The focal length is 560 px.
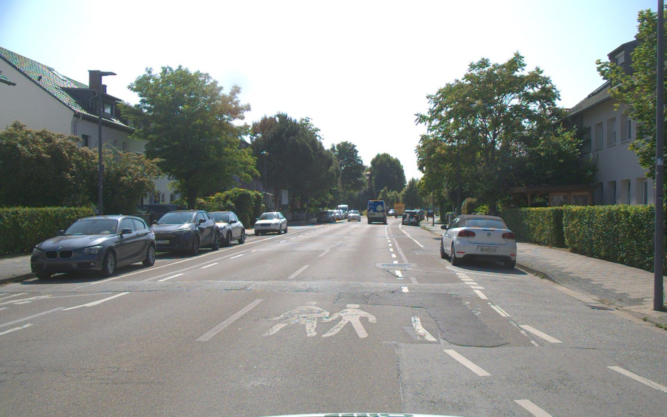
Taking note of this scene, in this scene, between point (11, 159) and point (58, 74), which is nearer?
point (11, 159)

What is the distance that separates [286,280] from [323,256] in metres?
6.45

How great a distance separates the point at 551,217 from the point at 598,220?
5.17m

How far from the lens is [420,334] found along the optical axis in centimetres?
665

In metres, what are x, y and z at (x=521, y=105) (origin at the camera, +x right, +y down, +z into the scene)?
(11.65, -6.08, 35.82)

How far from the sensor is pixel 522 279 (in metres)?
12.5

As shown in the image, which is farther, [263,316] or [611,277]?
[611,277]

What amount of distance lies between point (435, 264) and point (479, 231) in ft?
4.88

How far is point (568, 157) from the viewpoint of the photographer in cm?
2936

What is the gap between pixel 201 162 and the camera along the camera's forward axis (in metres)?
34.0

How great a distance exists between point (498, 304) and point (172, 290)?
6.00 metres

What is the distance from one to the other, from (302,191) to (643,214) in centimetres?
6313

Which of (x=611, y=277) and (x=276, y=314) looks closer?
(x=276, y=314)

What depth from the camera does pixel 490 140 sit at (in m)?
36.3

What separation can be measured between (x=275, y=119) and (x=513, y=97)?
129ft

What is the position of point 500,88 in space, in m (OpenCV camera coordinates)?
(9.58, -6.64, 33.37)

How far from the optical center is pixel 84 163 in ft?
84.6

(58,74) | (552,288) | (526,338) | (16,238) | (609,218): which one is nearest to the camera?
(526,338)

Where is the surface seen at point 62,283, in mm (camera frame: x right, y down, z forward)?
(-5971, 1602, 12115)

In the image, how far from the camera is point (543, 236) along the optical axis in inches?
922

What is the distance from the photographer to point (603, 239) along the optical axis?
53.6 ft

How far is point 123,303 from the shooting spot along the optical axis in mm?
9316

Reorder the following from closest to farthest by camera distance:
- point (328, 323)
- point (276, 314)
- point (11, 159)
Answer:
point (328, 323) < point (276, 314) < point (11, 159)
